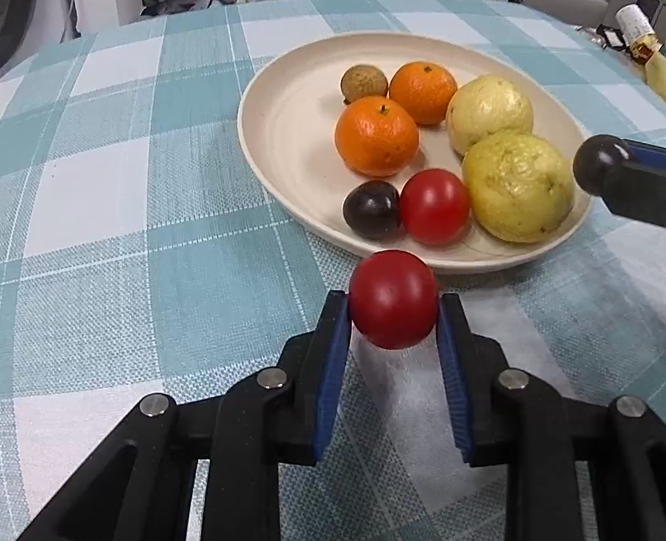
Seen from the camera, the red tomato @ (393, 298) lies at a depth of 0.116 m.
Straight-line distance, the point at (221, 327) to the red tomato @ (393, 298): 0.071 m.
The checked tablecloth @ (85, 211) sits 0.175 m from the camera.
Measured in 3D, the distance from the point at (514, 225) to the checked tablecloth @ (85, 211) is 0.207 m.
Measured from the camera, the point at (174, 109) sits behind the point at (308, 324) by 0.070 m.
